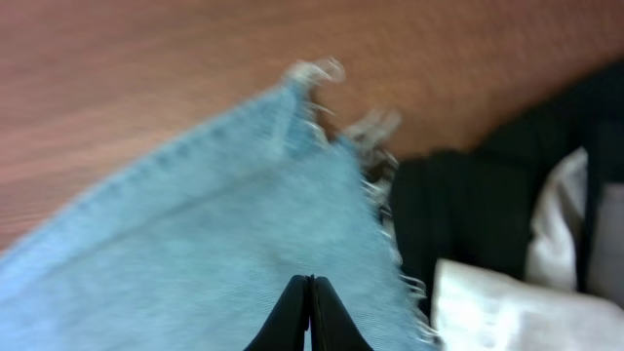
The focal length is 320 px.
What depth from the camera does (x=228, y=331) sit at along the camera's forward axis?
17.4 centimetres

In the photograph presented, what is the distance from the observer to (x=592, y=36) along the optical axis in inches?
5.20

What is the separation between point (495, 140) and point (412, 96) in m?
0.042

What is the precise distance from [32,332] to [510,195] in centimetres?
30.9

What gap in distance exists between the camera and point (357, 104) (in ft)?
0.529

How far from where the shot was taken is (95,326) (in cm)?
20.4

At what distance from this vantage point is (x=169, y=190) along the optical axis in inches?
7.63

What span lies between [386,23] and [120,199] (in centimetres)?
19.3

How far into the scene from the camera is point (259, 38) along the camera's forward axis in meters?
0.182

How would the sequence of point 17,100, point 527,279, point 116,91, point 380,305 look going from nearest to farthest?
point 527,279 < point 380,305 < point 116,91 < point 17,100

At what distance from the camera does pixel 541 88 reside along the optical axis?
136mm

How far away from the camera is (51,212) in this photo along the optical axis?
225 mm

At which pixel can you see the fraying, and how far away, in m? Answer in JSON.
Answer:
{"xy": [378, 185], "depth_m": 0.155}

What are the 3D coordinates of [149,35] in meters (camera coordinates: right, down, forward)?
(-0.106, -0.092, 0.208)

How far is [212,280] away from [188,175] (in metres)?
0.063

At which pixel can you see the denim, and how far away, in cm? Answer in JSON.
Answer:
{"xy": [215, 253], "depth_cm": 18.0}

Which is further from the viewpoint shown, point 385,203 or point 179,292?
point 179,292

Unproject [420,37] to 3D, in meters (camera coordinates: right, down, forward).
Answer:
(0.055, -0.067, 0.154)

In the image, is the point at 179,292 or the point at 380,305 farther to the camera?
the point at 179,292
